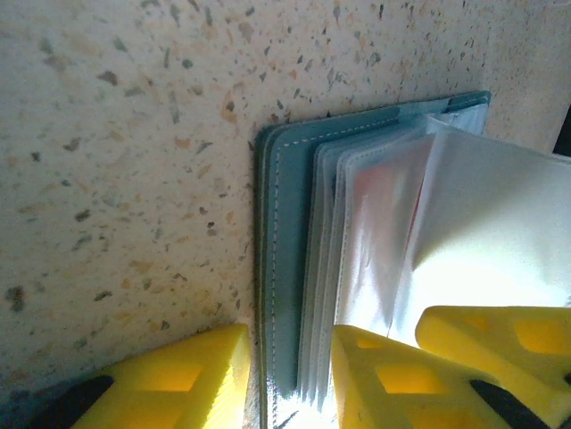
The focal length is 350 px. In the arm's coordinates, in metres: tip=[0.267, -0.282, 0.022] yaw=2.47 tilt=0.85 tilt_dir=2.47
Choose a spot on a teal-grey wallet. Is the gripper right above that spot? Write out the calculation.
Teal-grey wallet: pixel (290, 232)
Where the gripper would land: (271, 329)
Offset right in the image ≈ 0.007 m
Offset up in the image ≈ 0.028 m
Image right, in the arm's axes = (cos(yaw), sin(yaw)) = (cos(2.47), sin(2.47)) = (-0.783, 0.622)
Image up, in the arm's axes = (-sin(yaw), cos(yaw)) = (-0.622, -0.783)
Move = offset right · image right + offset up · image up = 0.007 · (-0.783, 0.622) + 0.028 · (-0.622, -0.783) = (-0.023, -0.018) m
New position = tip + move = (0.267, -0.282) + (-0.023, -0.018) = (0.244, -0.300) m
Distance to move = √((-0.023)² + (-0.018)²) = 0.029 m
Lined up (within 0.02 m)? 0.029 ≥ 0.02, so no
